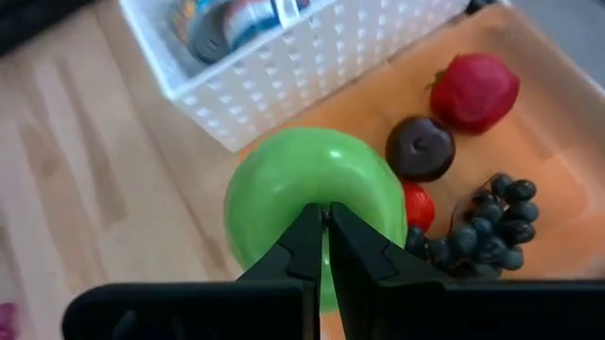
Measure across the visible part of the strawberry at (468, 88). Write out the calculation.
Physical size ≈ 5.9 cm
Edge pixels: (445, 70), (503, 117)
Apparent size = √((503 − 445)² + (117 − 70)²) = 75 px
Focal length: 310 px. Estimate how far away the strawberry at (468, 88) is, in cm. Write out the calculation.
Depth = focal length × physical size / apparent size = 310 × 5.9 / 75 = 24.4 cm
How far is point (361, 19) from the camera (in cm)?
23.2
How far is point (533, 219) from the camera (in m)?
0.220
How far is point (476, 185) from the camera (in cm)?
27.4
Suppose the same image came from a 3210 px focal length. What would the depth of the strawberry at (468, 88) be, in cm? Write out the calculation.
Depth = focal length × physical size / apparent size = 3210 × 5.9 / 75 = 252.5 cm
